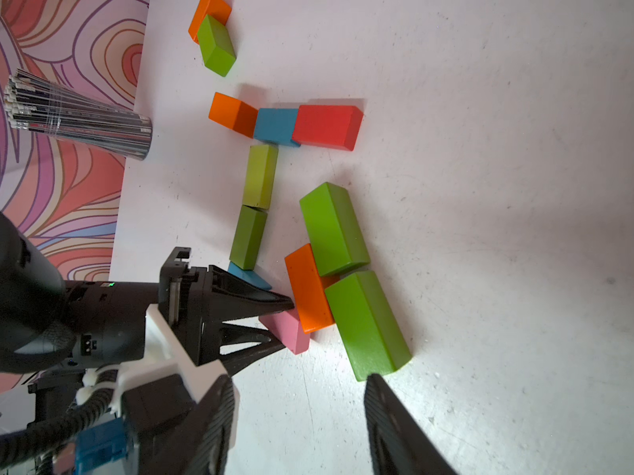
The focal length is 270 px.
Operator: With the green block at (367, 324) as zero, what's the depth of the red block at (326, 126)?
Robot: About 4.7 centimetres
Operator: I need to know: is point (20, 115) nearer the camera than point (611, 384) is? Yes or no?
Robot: No
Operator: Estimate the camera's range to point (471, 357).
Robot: About 16.4 centimetres
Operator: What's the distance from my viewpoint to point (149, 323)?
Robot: About 16.4 centimetres
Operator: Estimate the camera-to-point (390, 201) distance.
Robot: About 20.0 centimetres
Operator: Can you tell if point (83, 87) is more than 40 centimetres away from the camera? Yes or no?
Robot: Yes
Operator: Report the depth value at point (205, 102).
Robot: About 38.0 centimetres
